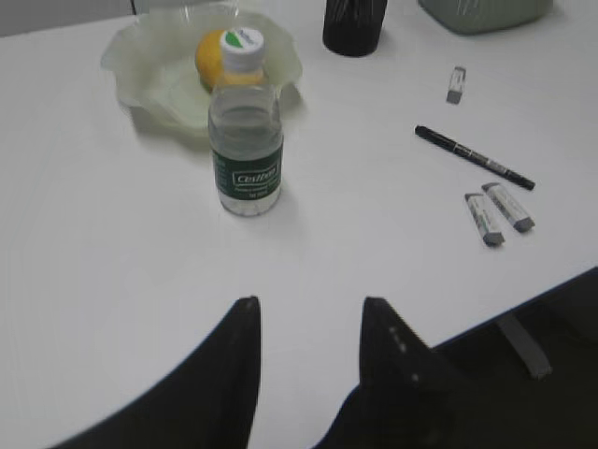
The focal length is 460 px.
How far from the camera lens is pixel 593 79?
620mm

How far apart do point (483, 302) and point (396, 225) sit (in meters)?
0.102

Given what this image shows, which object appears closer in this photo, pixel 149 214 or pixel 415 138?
pixel 149 214

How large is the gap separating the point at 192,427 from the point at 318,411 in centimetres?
29.4

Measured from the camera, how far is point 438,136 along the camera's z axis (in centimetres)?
51.7

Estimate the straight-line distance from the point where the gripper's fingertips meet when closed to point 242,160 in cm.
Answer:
27.1

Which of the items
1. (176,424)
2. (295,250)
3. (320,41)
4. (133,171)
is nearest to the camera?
(176,424)

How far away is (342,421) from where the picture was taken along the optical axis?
0.331 m

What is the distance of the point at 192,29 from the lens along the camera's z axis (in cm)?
56.3

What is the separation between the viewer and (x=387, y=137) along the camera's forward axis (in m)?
0.521

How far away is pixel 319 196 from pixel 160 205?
0.154m

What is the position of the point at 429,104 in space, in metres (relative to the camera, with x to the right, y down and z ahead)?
(0.159, -0.126, 0.563)

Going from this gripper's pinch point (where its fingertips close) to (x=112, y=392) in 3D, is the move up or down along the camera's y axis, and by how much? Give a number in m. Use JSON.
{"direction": "down", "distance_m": 0.100}

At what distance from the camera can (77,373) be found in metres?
0.338

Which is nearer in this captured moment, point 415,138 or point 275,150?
point 275,150

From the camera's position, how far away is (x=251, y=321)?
102 mm

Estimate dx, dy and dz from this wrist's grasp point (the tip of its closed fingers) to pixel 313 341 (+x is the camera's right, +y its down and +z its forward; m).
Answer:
(0.009, 0.075, 0.245)

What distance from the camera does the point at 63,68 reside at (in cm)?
55.4

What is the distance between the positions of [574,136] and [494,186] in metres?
0.152

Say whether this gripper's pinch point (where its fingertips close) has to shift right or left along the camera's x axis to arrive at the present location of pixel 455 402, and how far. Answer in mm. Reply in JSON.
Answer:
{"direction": "right", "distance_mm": 22}

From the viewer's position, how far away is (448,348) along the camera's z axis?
0.374m

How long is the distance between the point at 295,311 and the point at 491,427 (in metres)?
0.321

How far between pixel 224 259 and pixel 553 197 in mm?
343

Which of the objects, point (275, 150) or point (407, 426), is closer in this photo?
point (407, 426)

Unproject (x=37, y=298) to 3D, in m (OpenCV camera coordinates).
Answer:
(-0.209, 0.073, 0.372)

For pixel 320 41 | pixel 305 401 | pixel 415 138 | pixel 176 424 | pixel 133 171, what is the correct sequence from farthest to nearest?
pixel 320 41
pixel 415 138
pixel 133 171
pixel 305 401
pixel 176 424

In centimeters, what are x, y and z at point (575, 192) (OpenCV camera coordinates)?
(29.0, -1.6, 48.8)
